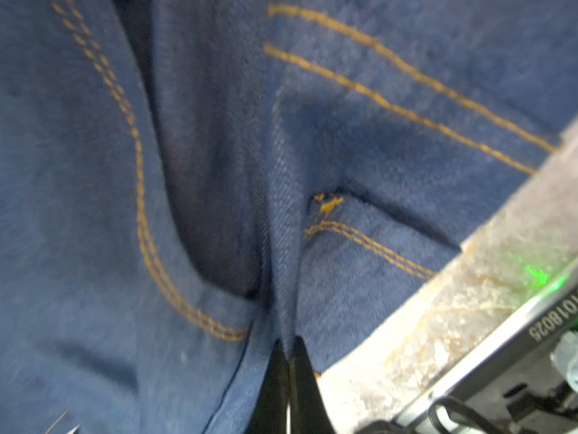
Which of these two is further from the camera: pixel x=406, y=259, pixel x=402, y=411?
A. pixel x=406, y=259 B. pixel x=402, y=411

B

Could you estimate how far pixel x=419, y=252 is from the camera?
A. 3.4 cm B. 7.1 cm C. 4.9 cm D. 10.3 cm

D

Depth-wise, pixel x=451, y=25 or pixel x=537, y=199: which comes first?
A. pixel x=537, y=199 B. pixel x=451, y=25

B

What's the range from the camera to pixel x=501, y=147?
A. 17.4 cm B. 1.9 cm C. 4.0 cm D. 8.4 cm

D

